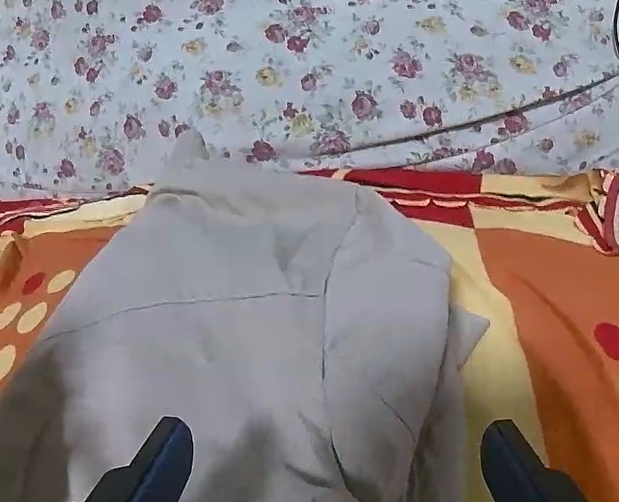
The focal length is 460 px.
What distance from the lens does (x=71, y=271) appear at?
38.2 centimetres

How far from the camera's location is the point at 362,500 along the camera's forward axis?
12.2cm

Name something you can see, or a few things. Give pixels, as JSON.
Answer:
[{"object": "looped black cable", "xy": [616, 34]}]

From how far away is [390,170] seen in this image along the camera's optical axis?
445 millimetres

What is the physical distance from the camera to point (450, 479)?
150 millimetres

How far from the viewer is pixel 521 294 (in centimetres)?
27.3

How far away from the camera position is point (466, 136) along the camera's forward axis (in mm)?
426

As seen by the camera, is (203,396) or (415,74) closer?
(203,396)

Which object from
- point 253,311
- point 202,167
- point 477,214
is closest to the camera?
point 253,311

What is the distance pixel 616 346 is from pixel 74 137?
58.5cm

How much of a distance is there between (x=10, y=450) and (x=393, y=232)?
20.8 cm

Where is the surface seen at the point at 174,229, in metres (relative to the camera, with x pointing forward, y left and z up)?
(0.253, 0.077, 0.013)

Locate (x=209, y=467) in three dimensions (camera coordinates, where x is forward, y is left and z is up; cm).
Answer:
(13.2, 3.3, -6.9)

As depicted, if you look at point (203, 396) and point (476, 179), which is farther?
point (476, 179)

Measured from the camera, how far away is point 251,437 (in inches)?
5.56

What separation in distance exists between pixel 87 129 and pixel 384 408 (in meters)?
0.50

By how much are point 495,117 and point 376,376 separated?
35.3cm

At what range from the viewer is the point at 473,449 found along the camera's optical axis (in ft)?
0.63
